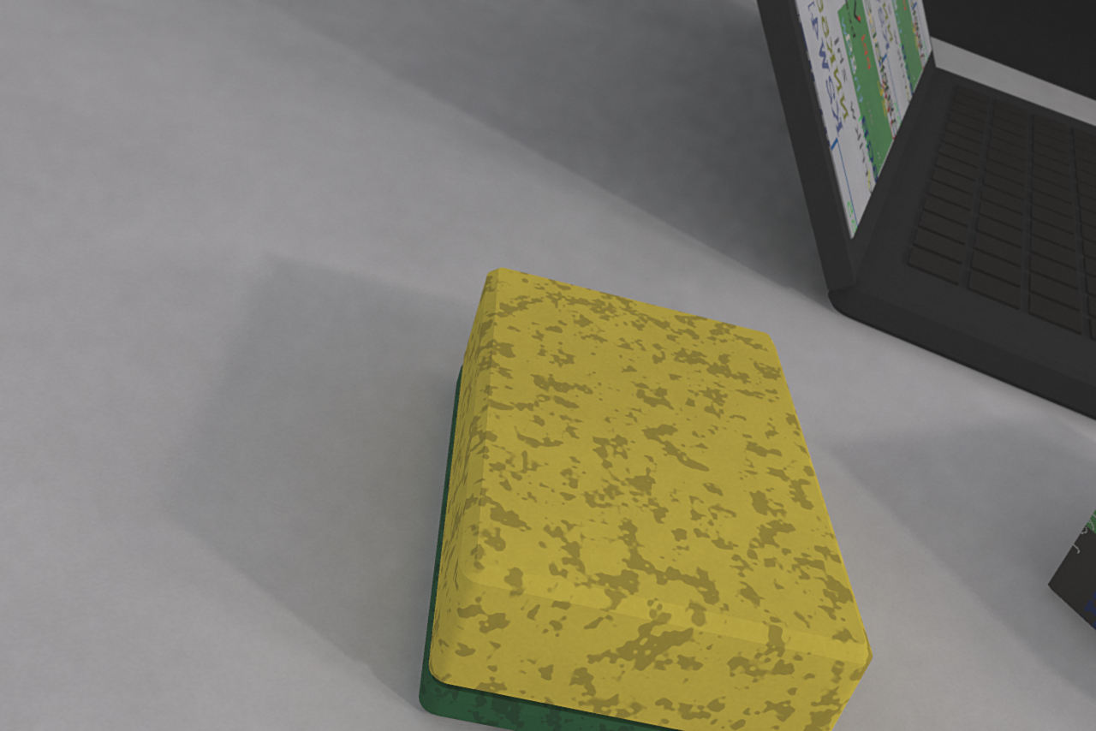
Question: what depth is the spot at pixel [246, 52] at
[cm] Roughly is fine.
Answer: Roughly 41 centimetres.

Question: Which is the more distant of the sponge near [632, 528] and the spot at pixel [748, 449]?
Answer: I'd go with the spot at pixel [748, 449].

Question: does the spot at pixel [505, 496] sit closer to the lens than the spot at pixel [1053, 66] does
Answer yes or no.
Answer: yes

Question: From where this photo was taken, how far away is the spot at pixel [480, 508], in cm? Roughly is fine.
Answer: 18 centimetres, roughly.

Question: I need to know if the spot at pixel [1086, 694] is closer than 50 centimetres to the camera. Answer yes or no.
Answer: yes

